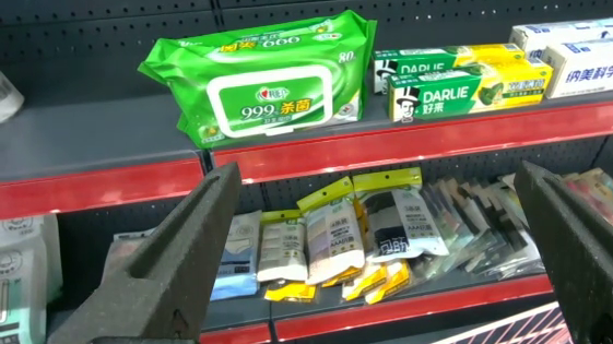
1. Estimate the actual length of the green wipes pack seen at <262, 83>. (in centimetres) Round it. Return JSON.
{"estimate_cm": 19}
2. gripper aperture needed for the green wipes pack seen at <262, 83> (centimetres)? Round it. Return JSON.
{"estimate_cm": 11}
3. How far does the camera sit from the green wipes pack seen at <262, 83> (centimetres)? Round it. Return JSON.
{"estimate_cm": 34}
